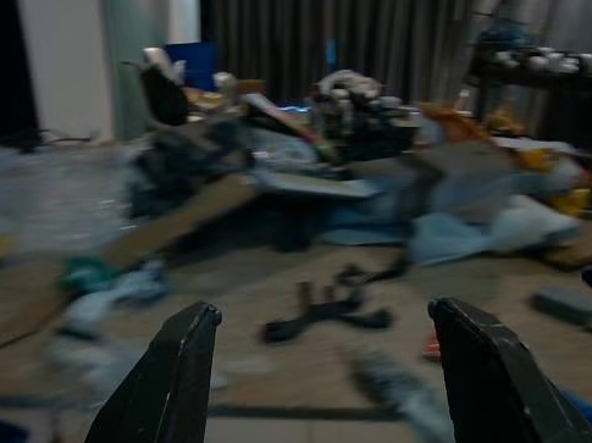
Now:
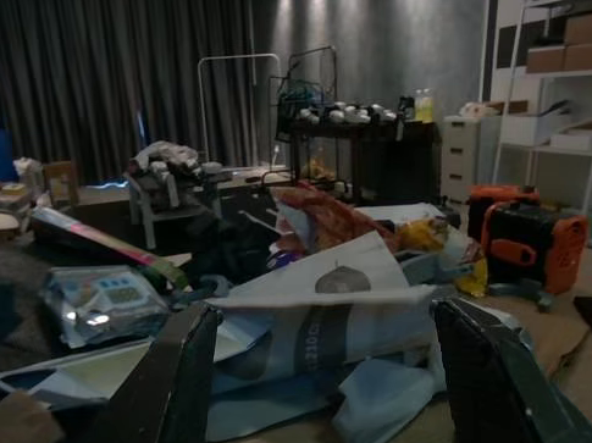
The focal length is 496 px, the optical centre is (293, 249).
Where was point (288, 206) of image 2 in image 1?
[426, 118]
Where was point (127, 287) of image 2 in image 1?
[299, 151]
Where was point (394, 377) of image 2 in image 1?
[458, 229]
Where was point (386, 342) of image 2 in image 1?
[459, 207]
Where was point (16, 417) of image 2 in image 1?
[233, 185]
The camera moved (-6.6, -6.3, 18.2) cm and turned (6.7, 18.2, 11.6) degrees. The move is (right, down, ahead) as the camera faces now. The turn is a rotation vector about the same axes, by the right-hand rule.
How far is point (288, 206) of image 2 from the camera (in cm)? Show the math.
Match in image 1: (426, 118)
Lens distortion: small
Without the rotation = (426, 118) rotated by (-6.7, -18.2, -11.6) degrees = (243, 174)
Shift in x = 243 - 288 = -45 px
Pixels from centre = 243 - 293 = -50 px
Depth = (focal length * move right - pixels from centre * move ahead) / shift = (496 * (-6.6) - (-50) * 18.2) / (-45) = (-3273.6 - (-910)) / (-45) = -2363.6 / (-45) = 52.5 cm
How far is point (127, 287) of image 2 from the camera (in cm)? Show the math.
Match in image 1: (299, 151)
Lens distortion: small
Without the rotation = (299, 151) rotated by (-6.7, -18.2, -11.6) degrees = (124, 224)
Shift in y = 224 - 287 = -63 px
Pixels from centre = 224 - 249 = -25 px
Depth = (focal length * move down - pixels from centre * move ahead) / shift = (496 * (-6.3) - (-25) * 18.2) / (-63) = (-3124.8 - (-455)) / (-63) = -2669.8 / (-63) = 42.4 cm
